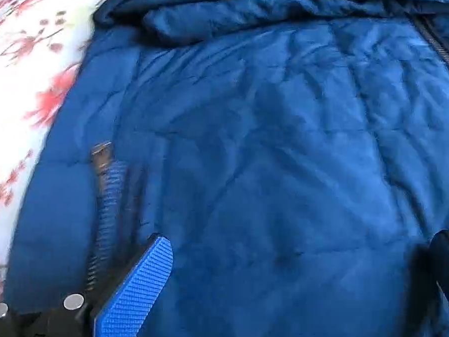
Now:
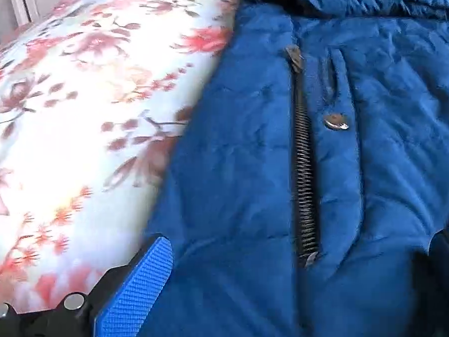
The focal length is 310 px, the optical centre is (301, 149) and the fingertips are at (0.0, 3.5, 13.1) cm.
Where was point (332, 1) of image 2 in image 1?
[189, 18]
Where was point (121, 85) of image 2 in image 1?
out of view
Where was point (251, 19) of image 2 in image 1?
[88, 68]
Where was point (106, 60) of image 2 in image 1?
out of view
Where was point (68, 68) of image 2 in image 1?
out of view
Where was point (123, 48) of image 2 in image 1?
out of view
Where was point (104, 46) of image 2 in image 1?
out of view
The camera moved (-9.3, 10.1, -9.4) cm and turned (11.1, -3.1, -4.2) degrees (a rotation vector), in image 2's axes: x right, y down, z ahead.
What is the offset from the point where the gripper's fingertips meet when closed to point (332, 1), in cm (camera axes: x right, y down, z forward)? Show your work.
Same point in image 1: (189, 18)
Lens distortion: too large to triangulate
Depth by eye ≈ 30.2 cm
Right of the camera ≈ 3.4 cm
Down from the camera ≈ -15.8 cm
Offset = (right, down, depth) − fingertips = (3.4, -15.8, 30.2) − (0.0, 3.5, 13.1) = (3.4, -19.3, 17.1) cm
Would the fingertips close on that exact spot? no
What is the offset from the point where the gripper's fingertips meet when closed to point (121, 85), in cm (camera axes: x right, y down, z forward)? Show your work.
Same point in image 1: out of view, so can't triangulate
Depth by eye ≈ 22.9 cm
Right of the camera ≈ -15.4 cm
Down from the camera ≈ -5.5 cm
Offset = (right, down, depth) − fingertips = (-15.4, -5.5, 22.9) − (0.0, 3.5, 13.1) = (-15.4, -9.0, 9.8) cm
Would the fingertips close on that exact spot? no
